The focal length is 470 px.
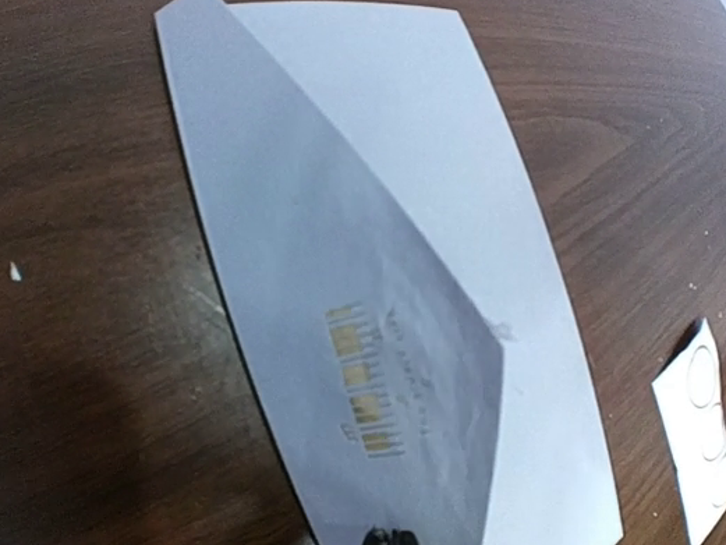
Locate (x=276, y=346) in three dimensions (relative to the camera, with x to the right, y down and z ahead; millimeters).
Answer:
(-19, 16, 103)

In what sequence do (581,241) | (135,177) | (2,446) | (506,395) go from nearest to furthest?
(2,446)
(135,177)
(506,395)
(581,241)

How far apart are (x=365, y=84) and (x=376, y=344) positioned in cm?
8.3

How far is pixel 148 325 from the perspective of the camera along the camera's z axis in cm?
10.0

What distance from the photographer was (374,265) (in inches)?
4.02

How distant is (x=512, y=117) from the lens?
0.165 m

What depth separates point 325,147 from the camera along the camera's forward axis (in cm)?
10.4

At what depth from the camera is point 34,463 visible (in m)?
0.082

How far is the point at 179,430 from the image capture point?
3.88 inches

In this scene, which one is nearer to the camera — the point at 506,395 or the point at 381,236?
the point at 381,236

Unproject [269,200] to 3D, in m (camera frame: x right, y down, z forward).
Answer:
(-0.021, -0.016, 0.103)

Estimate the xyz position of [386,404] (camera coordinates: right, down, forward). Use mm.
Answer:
(5, 28, 97)

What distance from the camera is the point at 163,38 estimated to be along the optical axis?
4.40 inches

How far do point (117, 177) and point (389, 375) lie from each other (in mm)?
80

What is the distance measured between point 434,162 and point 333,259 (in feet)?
0.192

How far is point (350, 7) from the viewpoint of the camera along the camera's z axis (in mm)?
142

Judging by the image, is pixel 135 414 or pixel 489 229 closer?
pixel 135 414

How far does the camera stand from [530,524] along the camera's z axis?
0.131 metres

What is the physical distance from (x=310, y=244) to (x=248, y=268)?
16 millimetres

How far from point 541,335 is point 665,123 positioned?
18.4 centimetres

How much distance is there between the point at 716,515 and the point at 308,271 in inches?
10.79

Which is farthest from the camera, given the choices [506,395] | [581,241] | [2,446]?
[581,241]
